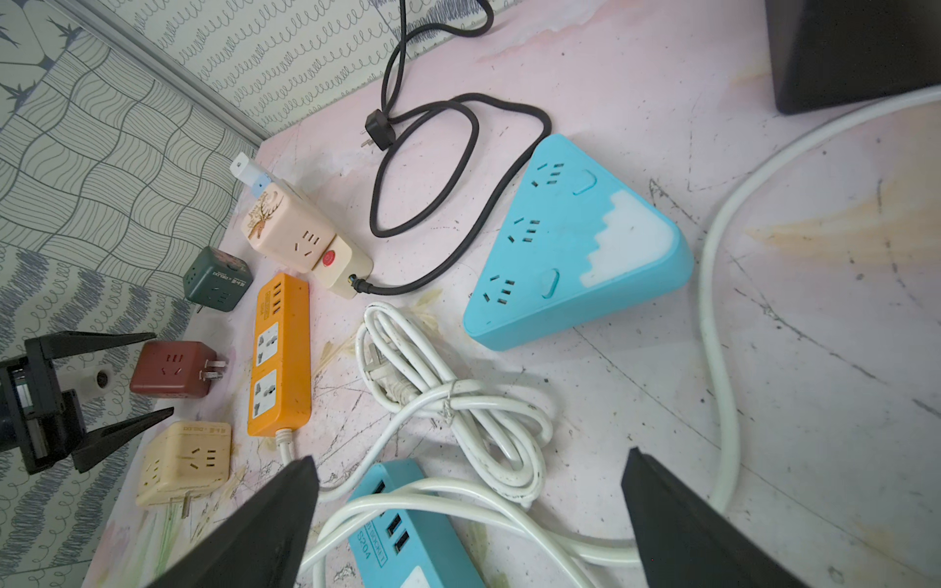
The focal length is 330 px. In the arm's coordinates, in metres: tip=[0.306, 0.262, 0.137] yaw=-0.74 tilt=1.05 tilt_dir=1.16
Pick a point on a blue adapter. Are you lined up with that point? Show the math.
Blue adapter: pixel (589, 252)
Spot straight below the gripper: (573, 479)
Gap right in the picture ≈ 0.037 m
Gap up in the picture ≈ 0.105 m
Picture right, in the arm's axes = (cos(yaw), sin(yaw)) = (cos(-0.74), sin(-0.74)) = (0.738, -0.674)
Picture up, in the arm's axes = (-sin(yaw), cos(yaw)) = (0.674, 0.738)
Move = gap right × picture right + gap up × picture up = 0.037 × (0.738, -0.674) + 0.105 × (0.674, 0.738) = (0.098, 0.053) m
Target = tip + move = (0.306, 0.262) + (0.098, 0.053) = (0.404, 0.315) m
Distance to move = √(0.098² + 0.053²) = 0.111 m
Lined up (within 0.02 m)? 0.111 ≥ 0.02, so no
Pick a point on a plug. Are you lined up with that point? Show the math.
Plug: pixel (380, 129)
Spot straight below the gripper: (573, 479)
Gap right in the picture ≈ -0.162 m
Gap up in the picture ≈ 0.334 m
Picture right, in the arm's axes = (cos(yaw), sin(yaw)) = (cos(-0.74), sin(-0.74)) = (0.738, -0.674)
Picture up, in the arm's axes = (-sin(yaw), cos(yaw)) = (0.674, 0.738)
Move = gap right × picture right + gap up × picture up = -0.162 × (0.738, -0.674) + 0.334 × (0.674, 0.738) = (0.106, 0.356) m
Target = tip + move = (0.306, 0.262) + (0.106, 0.356) = (0.412, 0.618) m
Distance to move = √(0.106² + 0.356²) = 0.371 m
Lined up (within 0.02 m)? 0.371 ≥ 0.02, so no
